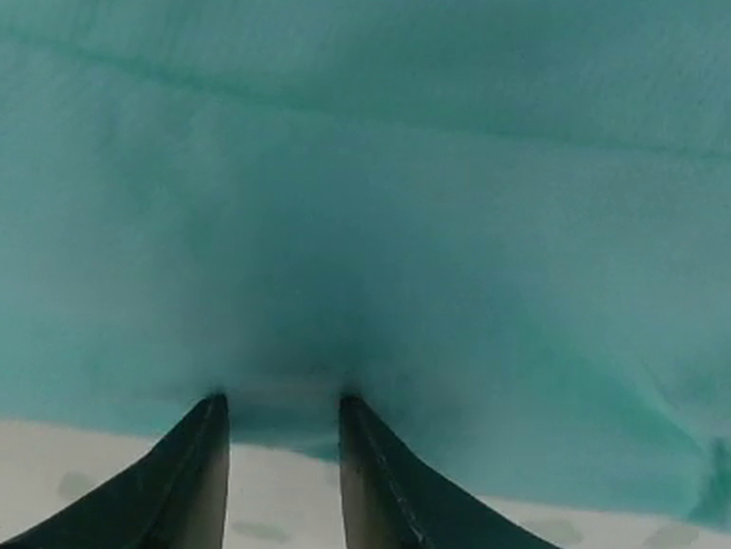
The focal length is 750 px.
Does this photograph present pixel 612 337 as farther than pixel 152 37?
Yes

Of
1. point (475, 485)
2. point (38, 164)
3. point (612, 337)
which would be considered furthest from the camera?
point (475, 485)

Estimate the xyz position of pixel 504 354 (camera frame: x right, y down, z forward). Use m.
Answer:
(0.028, 0.016, 0.154)

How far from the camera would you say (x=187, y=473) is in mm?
98

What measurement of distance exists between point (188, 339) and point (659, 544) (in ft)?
0.431

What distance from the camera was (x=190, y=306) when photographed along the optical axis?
0.476ft

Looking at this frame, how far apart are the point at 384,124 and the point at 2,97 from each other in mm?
63

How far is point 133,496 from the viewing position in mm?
89

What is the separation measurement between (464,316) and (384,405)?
28 millimetres

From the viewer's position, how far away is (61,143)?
0.409 ft

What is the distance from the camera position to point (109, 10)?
0.112 m

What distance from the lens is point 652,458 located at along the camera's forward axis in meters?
0.174

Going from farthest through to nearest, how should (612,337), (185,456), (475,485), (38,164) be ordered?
(475,485) → (612,337) → (38,164) → (185,456)

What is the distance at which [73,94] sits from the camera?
0.393 ft

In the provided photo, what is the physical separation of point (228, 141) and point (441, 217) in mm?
40

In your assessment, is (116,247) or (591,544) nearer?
(116,247)

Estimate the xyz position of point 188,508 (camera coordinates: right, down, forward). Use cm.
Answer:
(-2.2, 2.9, 8.9)

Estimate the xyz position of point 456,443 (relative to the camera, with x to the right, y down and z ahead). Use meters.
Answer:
(0.020, 0.038, 0.168)

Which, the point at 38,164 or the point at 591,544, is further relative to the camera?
the point at 591,544

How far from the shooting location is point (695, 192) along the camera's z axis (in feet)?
0.444

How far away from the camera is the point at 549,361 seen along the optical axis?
0.156 meters
